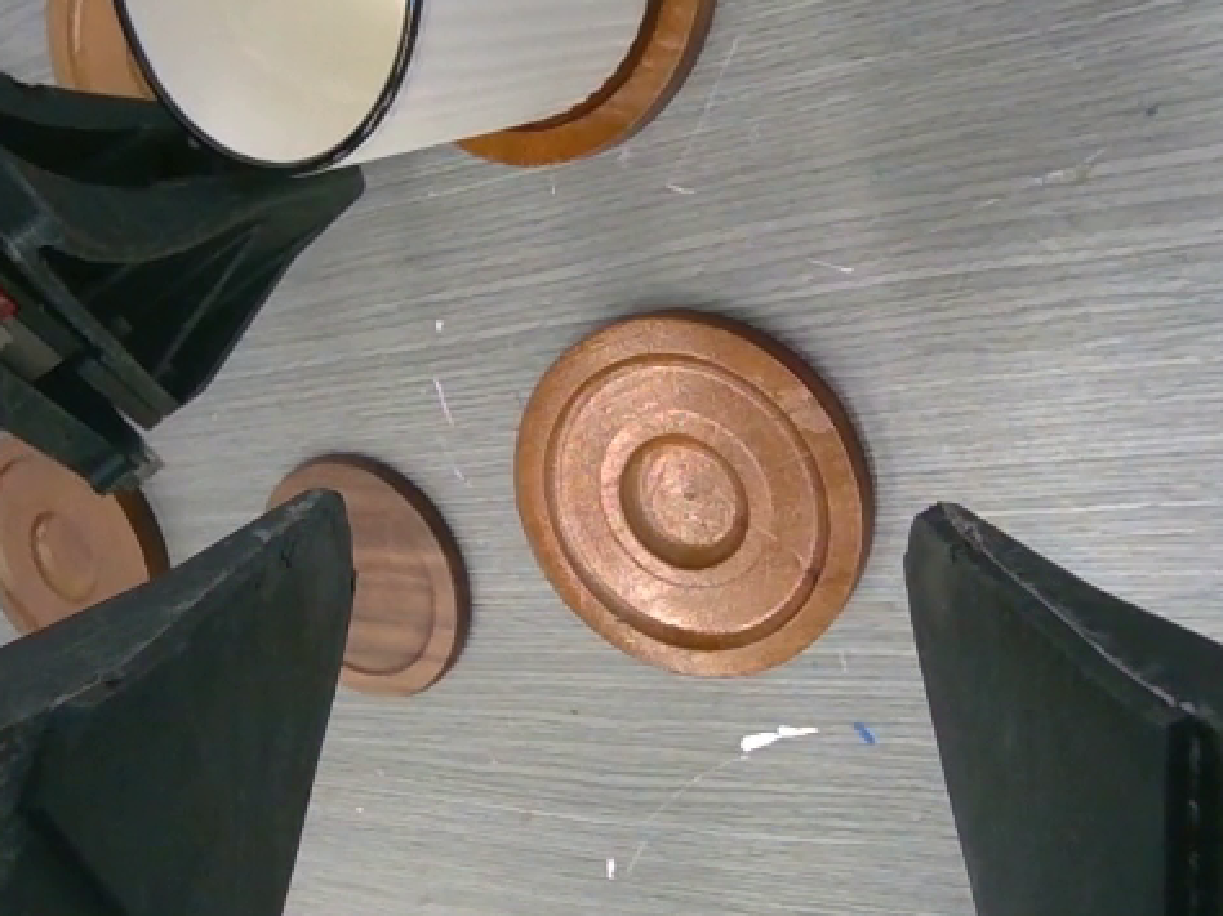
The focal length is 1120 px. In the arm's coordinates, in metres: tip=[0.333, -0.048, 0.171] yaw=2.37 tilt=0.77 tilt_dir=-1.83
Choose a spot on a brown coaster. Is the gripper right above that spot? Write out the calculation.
Brown coaster: pixel (697, 507)
Where the gripper would land: (902, 329)
Offset right in the picture: about -0.055 m
Offset up in the picture: about -0.055 m
Picture right, in the arm's axes = (cos(yaw), sin(yaw)) = (cos(2.37), sin(2.37)) = (-0.717, 0.697)
Picture up, in the arm's axes = (-sin(yaw), cos(yaw)) = (-0.697, -0.717)
Move = offset right * picture right + offset up * picture up = -0.055 * (-0.717, 0.697) + (-0.055) * (-0.697, -0.717) = (0.078, 0.001) m
Goal = tip + move = (0.333, -0.048) + (0.078, 0.001) = (0.411, -0.047) m
Distance to move = sqrt(0.078^2 + 0.001^2) = 0.078 m
Lined up (within 0.02 m)? 0.078 >= 0.02, so no
